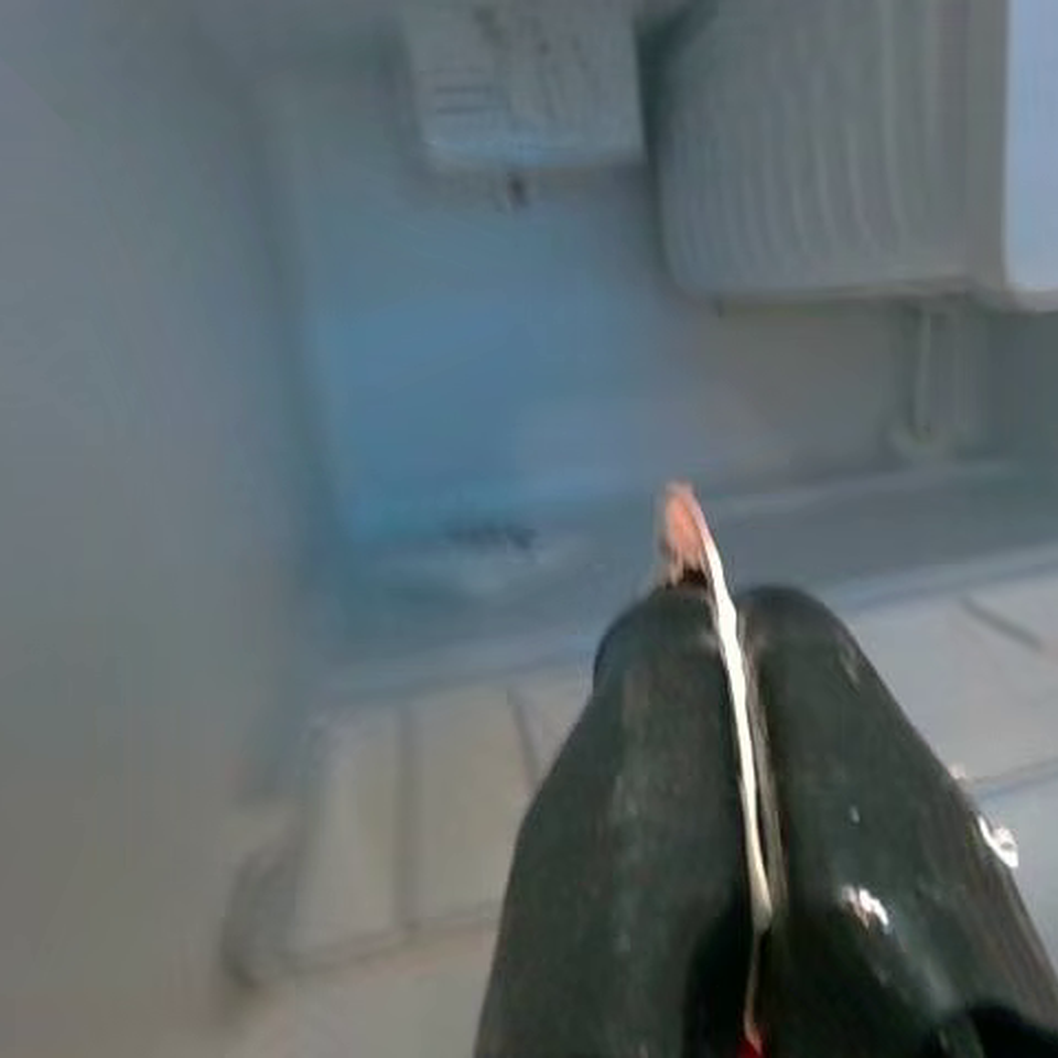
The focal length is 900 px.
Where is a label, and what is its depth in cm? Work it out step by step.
Location: (519, 87)
Edge pixels: (415, 92), (637, 77)
Apparent size = sqrt((637 - 415)^2 + (92 - 77)^2) = 223 px
Real size ≈ 7.8 cm
Distance = focal length * real size / apparent size = 900 * 7.8 / 223 = 31.5 cm
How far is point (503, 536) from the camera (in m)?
0.381
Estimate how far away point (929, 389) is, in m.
0.428
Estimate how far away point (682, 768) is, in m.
0.064
